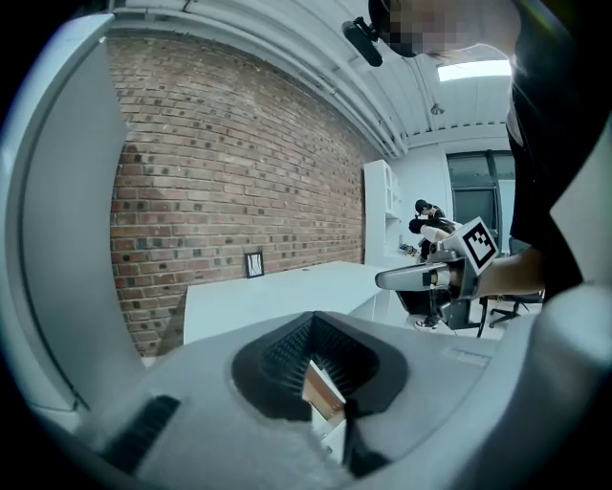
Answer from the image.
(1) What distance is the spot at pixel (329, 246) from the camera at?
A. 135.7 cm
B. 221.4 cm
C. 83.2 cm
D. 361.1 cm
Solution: A
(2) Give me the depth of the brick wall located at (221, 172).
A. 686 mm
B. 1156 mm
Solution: A
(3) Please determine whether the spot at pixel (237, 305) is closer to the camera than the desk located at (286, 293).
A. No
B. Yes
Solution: B
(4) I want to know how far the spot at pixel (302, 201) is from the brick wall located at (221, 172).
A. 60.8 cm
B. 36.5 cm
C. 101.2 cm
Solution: A
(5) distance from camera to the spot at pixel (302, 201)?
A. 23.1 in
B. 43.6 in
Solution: B
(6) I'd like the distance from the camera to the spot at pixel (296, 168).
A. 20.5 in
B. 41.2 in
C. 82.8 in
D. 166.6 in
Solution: B
